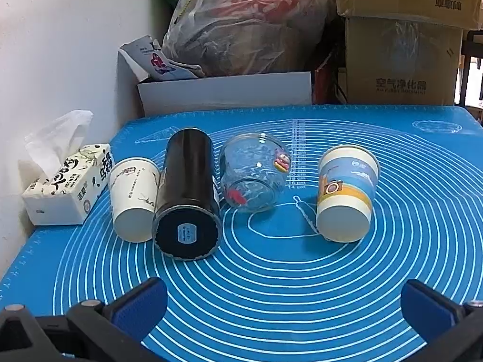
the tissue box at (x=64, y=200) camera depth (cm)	37
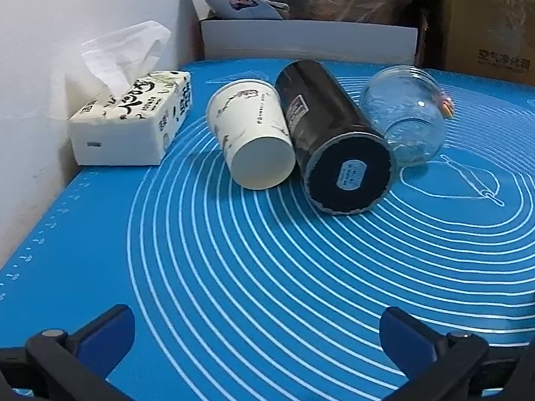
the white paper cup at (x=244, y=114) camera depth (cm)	30
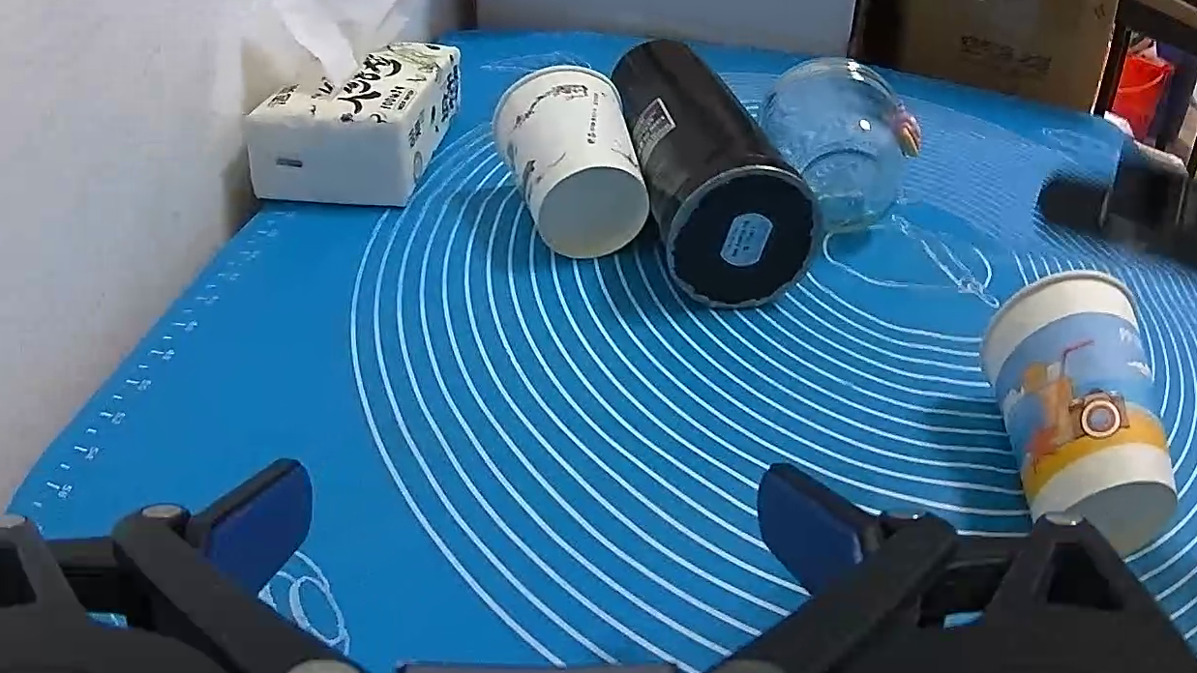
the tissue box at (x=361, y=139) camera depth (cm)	35
